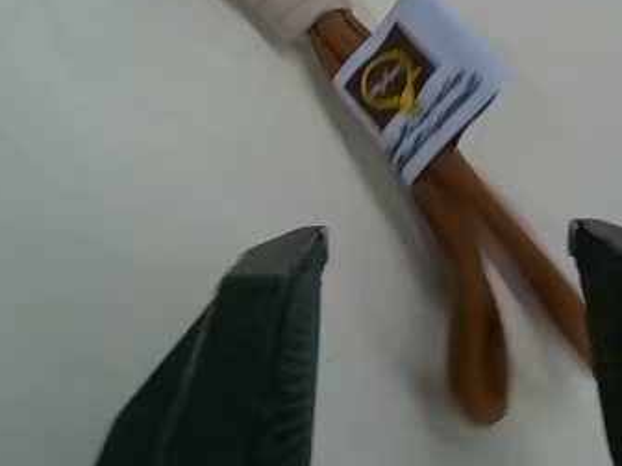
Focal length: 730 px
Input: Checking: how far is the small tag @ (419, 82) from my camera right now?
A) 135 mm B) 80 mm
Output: A
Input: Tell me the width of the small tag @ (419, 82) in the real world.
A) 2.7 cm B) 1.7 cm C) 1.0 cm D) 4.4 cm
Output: A
